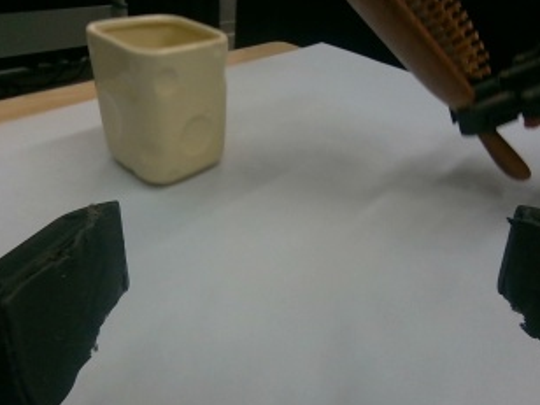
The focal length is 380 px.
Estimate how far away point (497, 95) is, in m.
0.28
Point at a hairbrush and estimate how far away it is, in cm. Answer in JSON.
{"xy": [419, 23], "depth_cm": 24.4}
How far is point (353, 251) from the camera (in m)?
0.28
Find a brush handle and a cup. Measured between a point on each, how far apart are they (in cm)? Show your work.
Brush handle: pixel (381, 16), depth: about 23.8 cm
Cup: pixel (156, 53), depth: about 24.3 cm
Gap in the image plane: about 14.4 cm
Depth gap = 24.3 - 23.8 = 0.5 cm
Straight-line distance = sqrt(gap in the image plane^2 + depth gap^2) = sqrt(14.4^2 + 0.5^2) = 14.4 cm
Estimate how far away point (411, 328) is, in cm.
23.2
